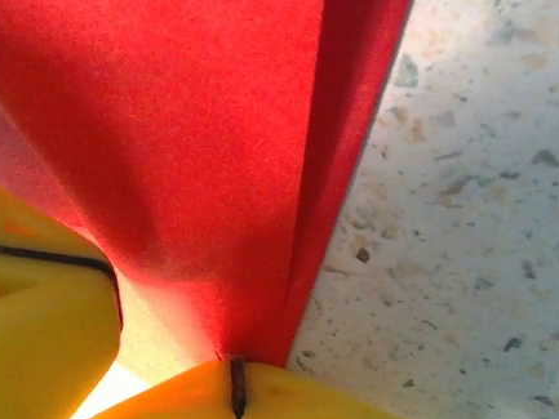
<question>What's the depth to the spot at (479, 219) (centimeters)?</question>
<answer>Around 6.4 centimeters.</answer>
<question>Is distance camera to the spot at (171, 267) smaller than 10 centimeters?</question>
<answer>yes</answer>
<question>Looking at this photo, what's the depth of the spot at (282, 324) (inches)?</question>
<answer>Close to 3.2 inches.</answer>
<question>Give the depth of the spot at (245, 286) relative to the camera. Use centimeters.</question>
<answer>Somewhere near 7.8 centimeters.</answer>
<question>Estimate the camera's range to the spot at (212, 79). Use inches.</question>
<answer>2.5 inches.</answer>
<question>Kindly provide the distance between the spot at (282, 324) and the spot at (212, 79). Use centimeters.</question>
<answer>The distance is about 4.0 centimeters.</answer>
